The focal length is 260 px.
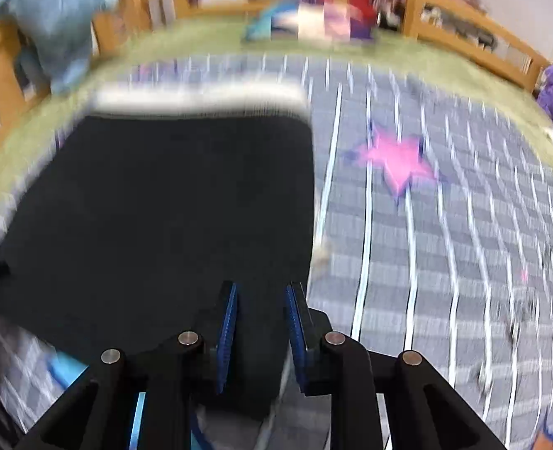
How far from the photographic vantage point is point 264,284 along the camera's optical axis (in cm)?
14.8

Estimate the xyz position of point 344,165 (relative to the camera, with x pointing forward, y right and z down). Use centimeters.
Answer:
(25.8, 7.2, -6.3)

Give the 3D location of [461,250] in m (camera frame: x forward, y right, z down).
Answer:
(0.197, 0.178, 0.024)

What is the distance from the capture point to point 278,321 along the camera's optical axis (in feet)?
0.457

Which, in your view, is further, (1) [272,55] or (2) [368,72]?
(1) [272,55]

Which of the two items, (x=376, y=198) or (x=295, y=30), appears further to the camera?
(x=295, y=30)

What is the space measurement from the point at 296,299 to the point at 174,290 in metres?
0.083

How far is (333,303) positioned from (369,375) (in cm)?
11.8

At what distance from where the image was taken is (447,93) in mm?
410

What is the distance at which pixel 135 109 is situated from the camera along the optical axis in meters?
0.223

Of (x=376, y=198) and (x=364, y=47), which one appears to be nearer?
(x=376, y=198)

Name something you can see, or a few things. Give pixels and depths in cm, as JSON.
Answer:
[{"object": "pants", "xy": [174, 207], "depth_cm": 17.1}]

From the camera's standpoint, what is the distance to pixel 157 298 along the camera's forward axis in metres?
0.142

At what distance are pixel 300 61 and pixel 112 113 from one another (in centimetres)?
37.9

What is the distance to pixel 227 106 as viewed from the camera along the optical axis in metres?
0.211

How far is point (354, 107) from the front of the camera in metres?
0.317

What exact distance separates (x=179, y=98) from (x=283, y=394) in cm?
27.0

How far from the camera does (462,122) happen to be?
32.5 cm
